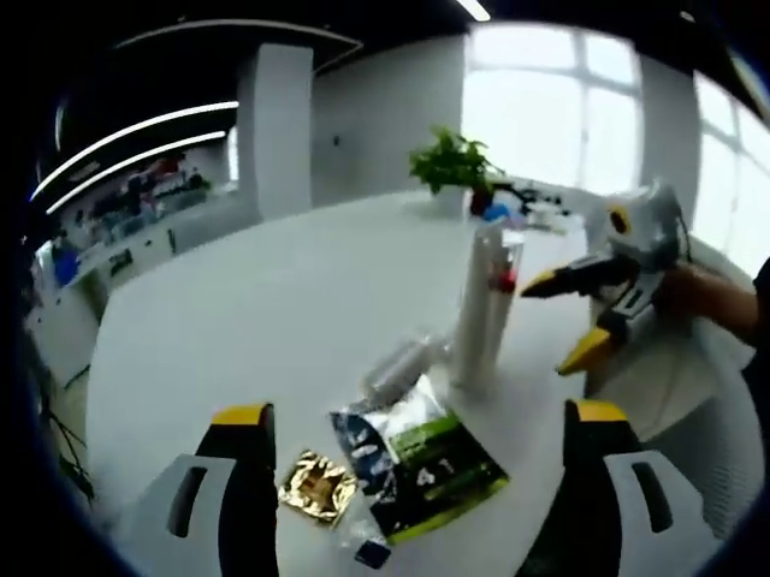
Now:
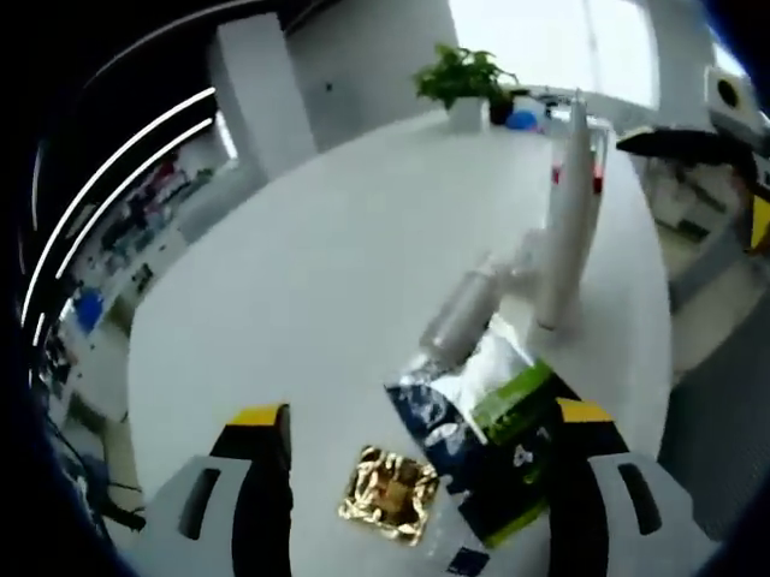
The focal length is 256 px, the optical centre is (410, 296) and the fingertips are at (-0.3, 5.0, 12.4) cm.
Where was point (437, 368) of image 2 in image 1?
[370, 405]
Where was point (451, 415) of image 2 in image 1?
[375, 439]
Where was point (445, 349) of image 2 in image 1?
[380, 392]
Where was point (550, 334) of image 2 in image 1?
[464, 395]
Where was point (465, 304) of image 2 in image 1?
[401, 363]
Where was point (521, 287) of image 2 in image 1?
[448, 360]
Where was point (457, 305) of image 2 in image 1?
[395, 363]
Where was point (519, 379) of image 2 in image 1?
[432, 422]
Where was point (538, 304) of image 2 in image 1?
[451, 372]
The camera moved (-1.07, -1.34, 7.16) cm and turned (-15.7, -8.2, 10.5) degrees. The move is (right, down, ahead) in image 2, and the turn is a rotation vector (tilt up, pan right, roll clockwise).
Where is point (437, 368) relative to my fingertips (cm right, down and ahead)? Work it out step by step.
Match in image 1: (370, 405)
Lens distortion: too large to triangulate
Depth ≈ 19.8 cm
Right of the camera ≈ 2.2 cm
Down from the camera ≈ 5.8 cm
Offset = (right, down, depth) - fingertips = (2.2, 5.8, 19.8) - (-0.3, 5.0, 12.4) = (2.5, 0.8, 7.4) cm
Would closing now pinch that exact spot? no
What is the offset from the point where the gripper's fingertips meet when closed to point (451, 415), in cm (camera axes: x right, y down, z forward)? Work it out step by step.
Match in image 1: (375, 439)
Lens distortion: too large to triangulate
Depth ≈ 16.8 cm
Right of the camera ≈ 3.0 cm
Down from the camera ≈ 8.6 cm
Offset = (right, down, depth) - fingertips = (3.0, 8.6, 16.8) - (-0.3, 5.0, 12.4) = (3.3, 3.6, 4.4) cm
Would closing now pinch that exact spot? no
